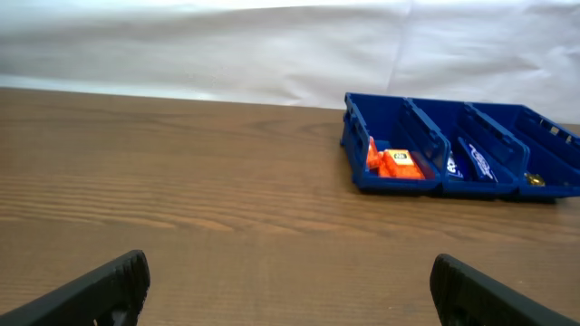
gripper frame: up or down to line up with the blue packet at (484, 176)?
Down
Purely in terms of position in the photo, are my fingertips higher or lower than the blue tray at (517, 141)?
Lower
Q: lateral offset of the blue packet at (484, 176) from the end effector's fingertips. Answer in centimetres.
24.0 cm right
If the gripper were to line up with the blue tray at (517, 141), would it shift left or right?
Right
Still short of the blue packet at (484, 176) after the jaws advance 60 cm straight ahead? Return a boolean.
False
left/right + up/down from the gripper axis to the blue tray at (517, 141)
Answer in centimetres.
27.2 cm right, 6.3 cm down
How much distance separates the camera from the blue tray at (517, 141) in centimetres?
36.1 cm
